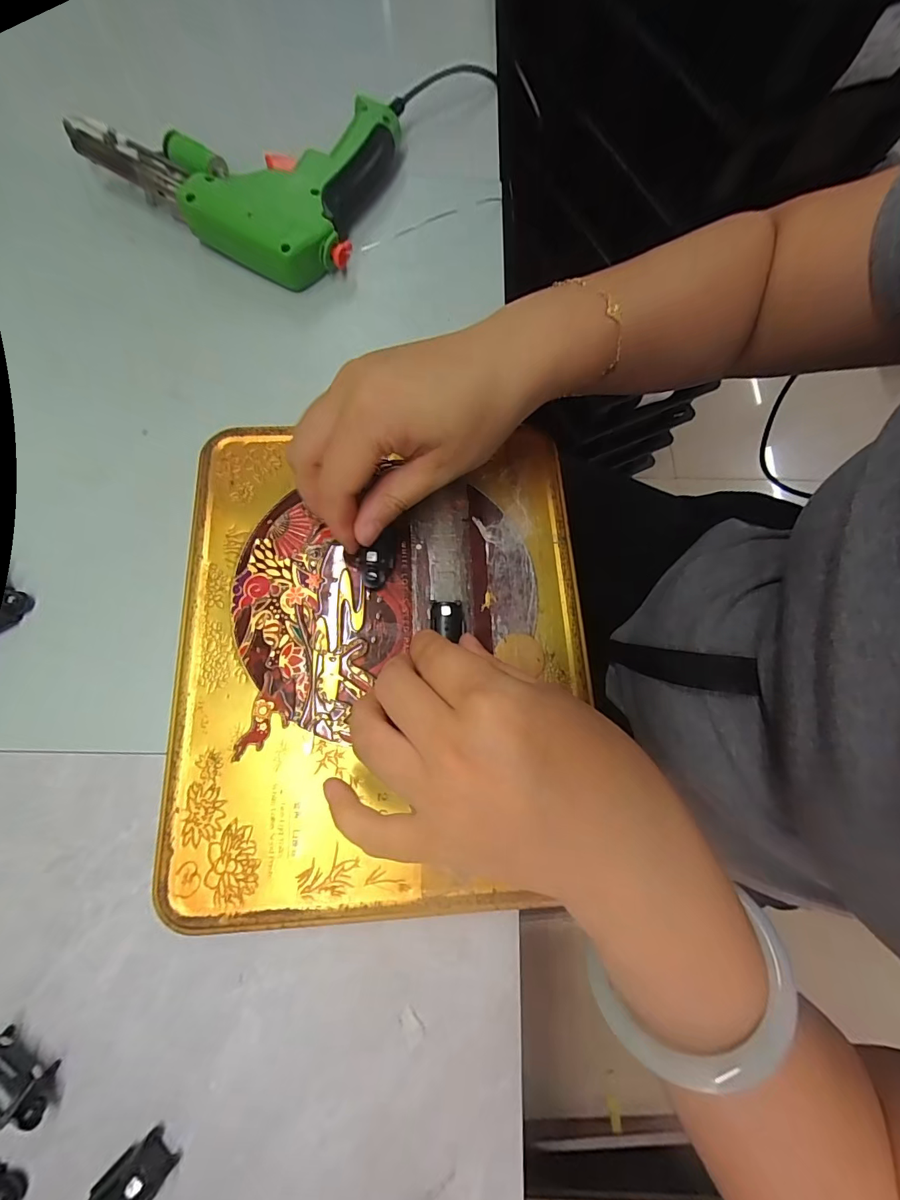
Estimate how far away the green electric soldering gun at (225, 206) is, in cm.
29.8
